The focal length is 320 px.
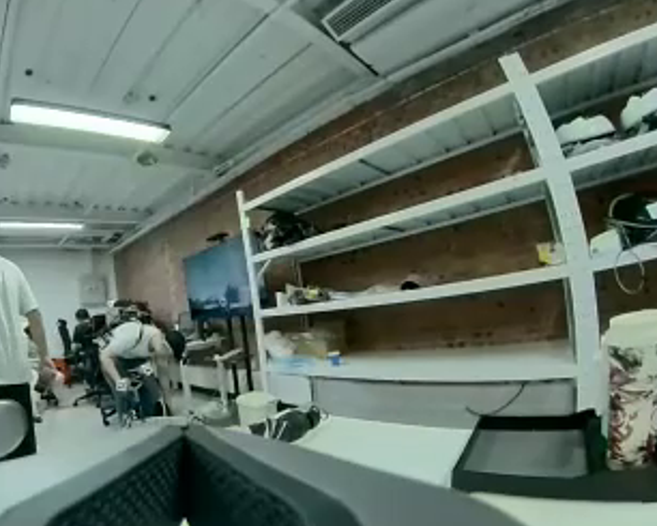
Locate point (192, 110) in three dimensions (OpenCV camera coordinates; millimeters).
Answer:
(-1116, -1390, 2564)

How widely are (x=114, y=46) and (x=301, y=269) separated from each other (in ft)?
7.555

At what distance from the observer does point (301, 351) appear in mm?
2412

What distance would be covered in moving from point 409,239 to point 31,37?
286.4 centimetres

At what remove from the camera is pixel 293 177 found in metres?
3.007

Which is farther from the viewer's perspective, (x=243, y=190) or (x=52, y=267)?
(x=52, y=267)

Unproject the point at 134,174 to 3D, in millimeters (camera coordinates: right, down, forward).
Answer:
(-2262, -1123, 3356)

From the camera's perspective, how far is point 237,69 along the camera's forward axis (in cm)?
226.9

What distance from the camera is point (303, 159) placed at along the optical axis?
2944 millimetres

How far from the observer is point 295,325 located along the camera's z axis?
9.648 ft

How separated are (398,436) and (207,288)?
275.4 centimetres

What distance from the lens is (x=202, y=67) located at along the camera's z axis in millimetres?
2107

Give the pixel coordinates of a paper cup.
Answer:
[634, 387]

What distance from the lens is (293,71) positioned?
2507 mm

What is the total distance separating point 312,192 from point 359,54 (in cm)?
100.1

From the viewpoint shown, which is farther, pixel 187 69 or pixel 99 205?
pixel 99 205

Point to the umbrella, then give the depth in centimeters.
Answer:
(286, 421), 66.0 centimeters

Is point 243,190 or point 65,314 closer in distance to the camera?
point 243,190

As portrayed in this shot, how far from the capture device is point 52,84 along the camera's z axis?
5.214 ft
